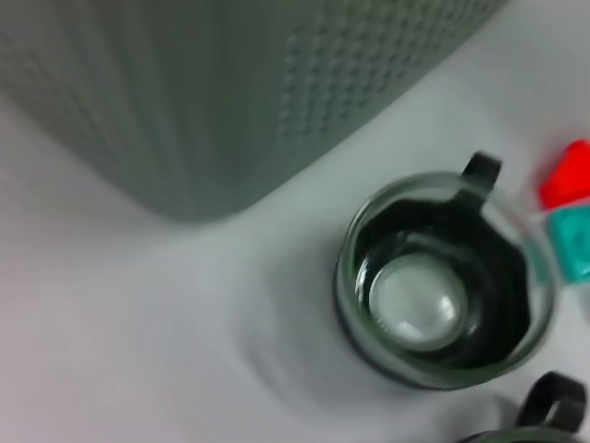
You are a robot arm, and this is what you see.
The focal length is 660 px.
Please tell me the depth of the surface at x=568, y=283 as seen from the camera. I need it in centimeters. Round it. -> Around 28 centimeters
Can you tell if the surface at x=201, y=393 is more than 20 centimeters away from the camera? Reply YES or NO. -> YES
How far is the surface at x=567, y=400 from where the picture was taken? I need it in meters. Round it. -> Around 0.23 meters
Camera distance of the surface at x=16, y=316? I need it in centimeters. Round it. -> Around 26 centimeters
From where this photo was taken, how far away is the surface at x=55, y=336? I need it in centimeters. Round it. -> Around 26 centimeters
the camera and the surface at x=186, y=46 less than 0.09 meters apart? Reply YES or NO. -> NO
